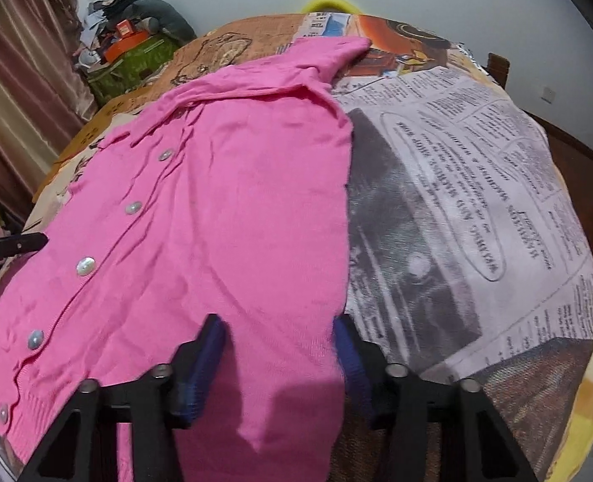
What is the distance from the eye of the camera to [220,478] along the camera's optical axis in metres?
0.07

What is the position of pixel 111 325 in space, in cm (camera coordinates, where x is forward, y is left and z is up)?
(10.9, 10.0, -4.5)

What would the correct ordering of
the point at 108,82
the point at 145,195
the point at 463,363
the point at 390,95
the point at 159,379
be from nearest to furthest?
the point at 159,379
the point at 463,363
the point at 145,195
the point at 390,95
the point at 108,82

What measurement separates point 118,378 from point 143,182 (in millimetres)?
156

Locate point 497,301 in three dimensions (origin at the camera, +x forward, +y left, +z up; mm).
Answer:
(99, -103, -28)

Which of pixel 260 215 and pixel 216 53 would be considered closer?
pixel 260 215

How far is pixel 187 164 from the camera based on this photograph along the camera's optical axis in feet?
0.62

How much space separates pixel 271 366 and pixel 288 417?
0.03 m

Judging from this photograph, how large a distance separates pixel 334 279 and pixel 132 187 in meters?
0.18

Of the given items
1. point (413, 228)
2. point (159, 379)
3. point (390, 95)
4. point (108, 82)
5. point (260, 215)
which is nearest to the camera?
point (159, 379)

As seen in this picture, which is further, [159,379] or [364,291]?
[364,291]

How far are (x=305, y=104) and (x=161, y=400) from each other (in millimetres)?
205

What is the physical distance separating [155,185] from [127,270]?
8.0cm

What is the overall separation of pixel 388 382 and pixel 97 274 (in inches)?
6.79

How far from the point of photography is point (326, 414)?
0.308 feet

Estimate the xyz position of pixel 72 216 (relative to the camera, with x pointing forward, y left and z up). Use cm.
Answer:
(19.0, 22.5, 3.0)

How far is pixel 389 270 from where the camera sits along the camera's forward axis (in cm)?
12.9

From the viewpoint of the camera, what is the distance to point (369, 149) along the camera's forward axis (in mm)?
158

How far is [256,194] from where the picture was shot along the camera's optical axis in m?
0.16

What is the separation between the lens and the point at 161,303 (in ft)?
0.40

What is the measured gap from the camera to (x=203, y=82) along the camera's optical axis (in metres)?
0.21

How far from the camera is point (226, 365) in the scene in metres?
0.10

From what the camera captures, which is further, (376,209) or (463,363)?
(376,209)
